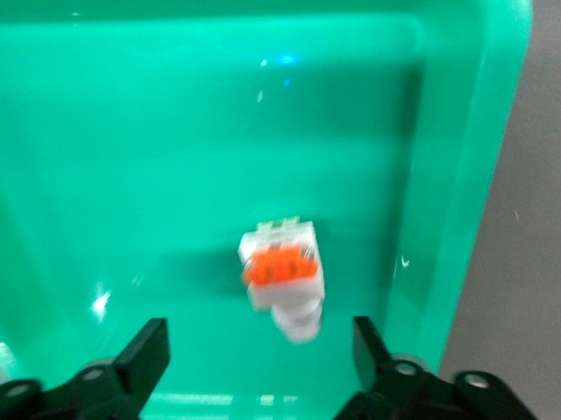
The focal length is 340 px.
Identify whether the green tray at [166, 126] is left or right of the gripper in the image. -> Left.
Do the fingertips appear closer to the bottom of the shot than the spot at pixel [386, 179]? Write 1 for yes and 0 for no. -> 1.
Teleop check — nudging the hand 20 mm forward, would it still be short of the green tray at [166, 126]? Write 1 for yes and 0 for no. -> 0
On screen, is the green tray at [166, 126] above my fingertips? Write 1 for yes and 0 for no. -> 1.
